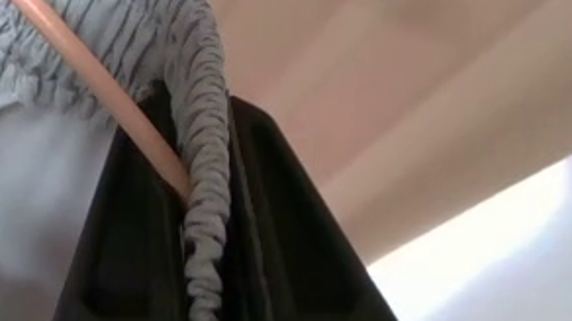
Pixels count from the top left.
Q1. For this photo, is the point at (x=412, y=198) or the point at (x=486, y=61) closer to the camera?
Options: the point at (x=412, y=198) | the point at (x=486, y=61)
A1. the point at (x=486, y=61)

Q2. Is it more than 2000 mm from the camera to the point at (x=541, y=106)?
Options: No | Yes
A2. No

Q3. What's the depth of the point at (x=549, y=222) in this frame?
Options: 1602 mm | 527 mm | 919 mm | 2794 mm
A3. 919 mm

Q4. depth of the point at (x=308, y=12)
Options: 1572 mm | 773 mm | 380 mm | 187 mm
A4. 773 mm

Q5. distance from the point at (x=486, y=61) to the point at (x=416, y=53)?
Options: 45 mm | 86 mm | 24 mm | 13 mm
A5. 86 mm

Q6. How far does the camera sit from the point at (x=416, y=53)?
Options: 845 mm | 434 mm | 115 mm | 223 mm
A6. 845 mm

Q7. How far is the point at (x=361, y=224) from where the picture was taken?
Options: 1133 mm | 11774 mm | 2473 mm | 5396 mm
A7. 1133 mm

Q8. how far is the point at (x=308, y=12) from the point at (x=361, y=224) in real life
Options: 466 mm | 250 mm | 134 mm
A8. 466 mm

